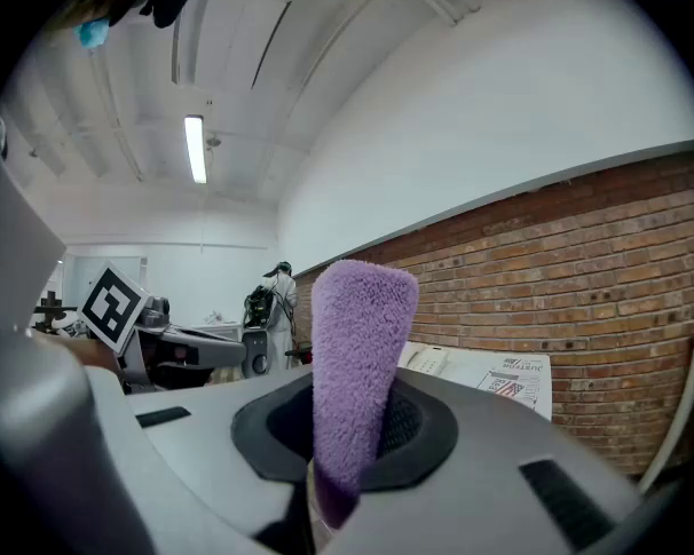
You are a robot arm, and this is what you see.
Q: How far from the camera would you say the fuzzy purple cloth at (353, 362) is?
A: about 2.3 in
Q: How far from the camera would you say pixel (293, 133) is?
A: about 72.4 in
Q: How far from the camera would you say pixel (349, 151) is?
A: about 52.3 in
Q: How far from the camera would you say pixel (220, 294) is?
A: about 106.0 in
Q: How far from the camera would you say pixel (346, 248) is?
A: about 54.2 in
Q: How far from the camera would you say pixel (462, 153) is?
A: about 23.7 in
